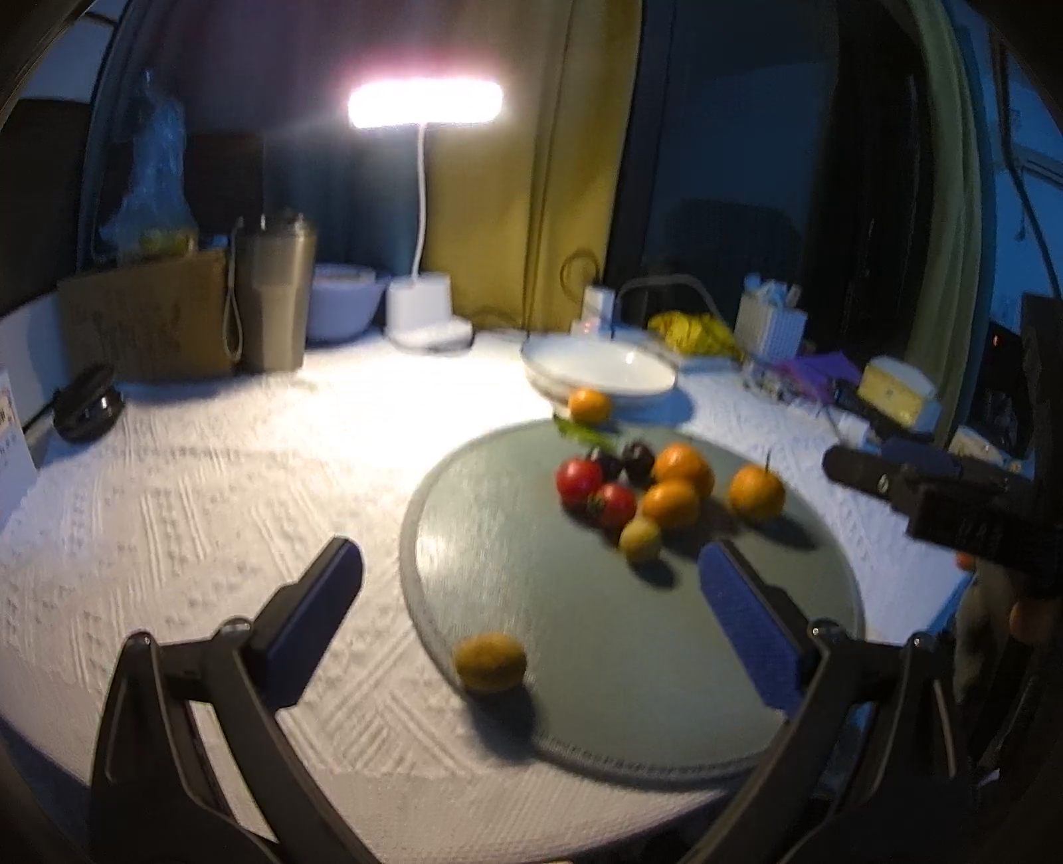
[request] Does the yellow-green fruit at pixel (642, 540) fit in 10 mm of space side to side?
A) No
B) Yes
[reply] A)
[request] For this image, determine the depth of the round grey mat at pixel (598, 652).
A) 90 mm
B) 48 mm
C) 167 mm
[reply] C)
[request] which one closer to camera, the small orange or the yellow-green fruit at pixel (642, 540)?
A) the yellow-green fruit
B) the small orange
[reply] A)
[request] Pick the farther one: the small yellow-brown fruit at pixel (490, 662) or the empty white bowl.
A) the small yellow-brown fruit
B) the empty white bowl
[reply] B)
